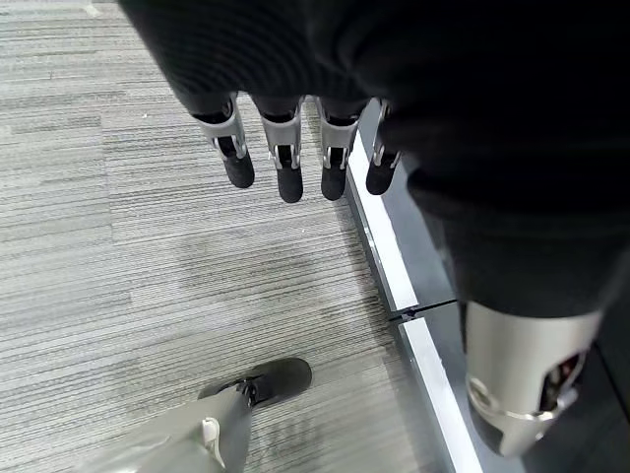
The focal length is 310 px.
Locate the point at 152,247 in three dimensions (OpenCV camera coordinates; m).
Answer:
(-0.296, -0.011, 0.540)

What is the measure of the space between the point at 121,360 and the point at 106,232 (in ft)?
0.714

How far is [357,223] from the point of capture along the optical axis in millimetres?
559

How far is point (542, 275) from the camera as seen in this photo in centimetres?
5.7

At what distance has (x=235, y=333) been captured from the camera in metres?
0.527

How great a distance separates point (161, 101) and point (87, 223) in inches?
10.94

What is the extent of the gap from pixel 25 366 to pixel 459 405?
644mm

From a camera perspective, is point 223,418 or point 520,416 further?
point 223,418

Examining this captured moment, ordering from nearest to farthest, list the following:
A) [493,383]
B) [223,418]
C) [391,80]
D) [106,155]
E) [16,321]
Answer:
[391,80], [493,383], [223,418], [16,321], [106,155]

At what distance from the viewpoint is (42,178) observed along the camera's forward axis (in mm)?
538

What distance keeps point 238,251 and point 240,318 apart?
121mm

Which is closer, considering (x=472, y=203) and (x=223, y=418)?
(x=472, y=203)

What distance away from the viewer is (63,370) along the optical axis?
1.558 ft

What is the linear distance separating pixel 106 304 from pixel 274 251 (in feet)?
0.934

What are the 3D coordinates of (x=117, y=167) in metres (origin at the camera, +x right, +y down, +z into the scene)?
(-0.374, -0.160, 0.567)

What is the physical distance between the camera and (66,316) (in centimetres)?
49.3

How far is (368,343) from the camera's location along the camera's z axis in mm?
567

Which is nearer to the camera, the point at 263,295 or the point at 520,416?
the point at 520,416

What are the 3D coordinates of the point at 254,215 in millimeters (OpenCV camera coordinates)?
(-129, -74, 587)

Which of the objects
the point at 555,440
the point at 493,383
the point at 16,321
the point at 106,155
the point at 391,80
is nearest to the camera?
the point at 391,80

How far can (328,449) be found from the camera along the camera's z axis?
0.508 metres

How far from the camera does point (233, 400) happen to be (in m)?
0.371

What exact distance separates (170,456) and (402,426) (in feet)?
1.428
